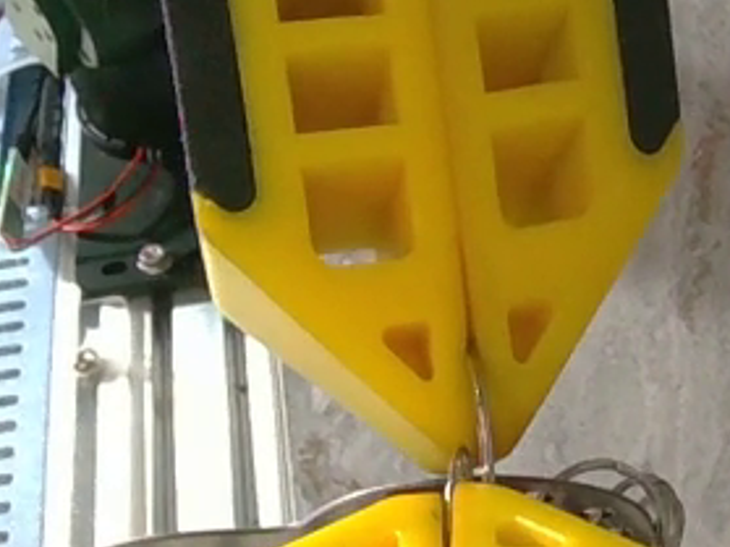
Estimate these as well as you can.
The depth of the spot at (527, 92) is 0.10 m.
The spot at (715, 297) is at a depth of 0.42 m.
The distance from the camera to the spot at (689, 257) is 0.43 m.
